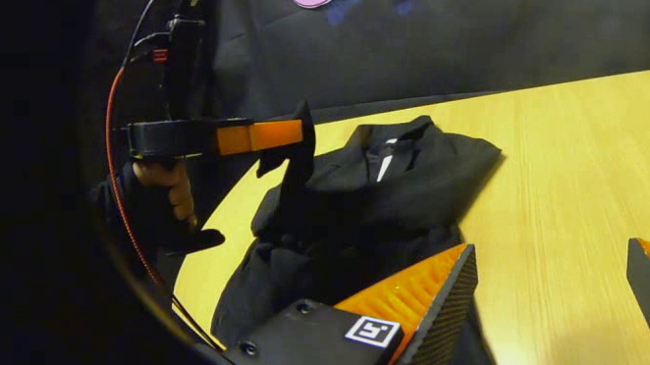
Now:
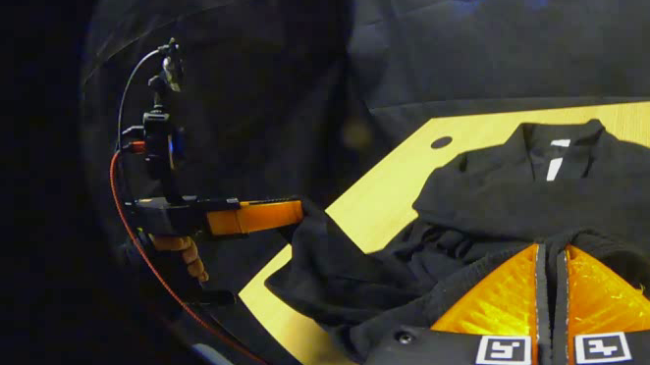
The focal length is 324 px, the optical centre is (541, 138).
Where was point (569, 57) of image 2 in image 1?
[409, 59]
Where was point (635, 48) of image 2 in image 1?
[469, 46]
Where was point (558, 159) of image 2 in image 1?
[389, 156]
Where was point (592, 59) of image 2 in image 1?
[429, 59]
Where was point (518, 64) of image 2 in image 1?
[363, 69]
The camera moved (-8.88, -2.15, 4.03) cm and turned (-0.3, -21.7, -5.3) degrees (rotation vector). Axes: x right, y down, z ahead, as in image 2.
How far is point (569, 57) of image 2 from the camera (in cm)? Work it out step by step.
Same point in image 1: (409, 59)
Lens distortion: too large to triangulate
Estimated depth ~ 83.3 cm
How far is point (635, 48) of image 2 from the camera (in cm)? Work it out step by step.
Same point in image 1: (469, 46)
Lens distortion: too large to triangulate
Estimated depth ~ 74.5 cm
